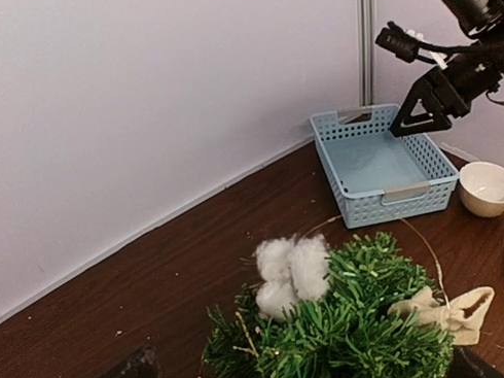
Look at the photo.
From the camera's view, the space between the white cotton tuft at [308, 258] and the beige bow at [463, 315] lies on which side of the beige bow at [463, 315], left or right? left
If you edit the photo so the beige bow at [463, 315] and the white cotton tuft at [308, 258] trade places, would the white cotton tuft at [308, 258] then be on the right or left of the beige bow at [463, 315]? right
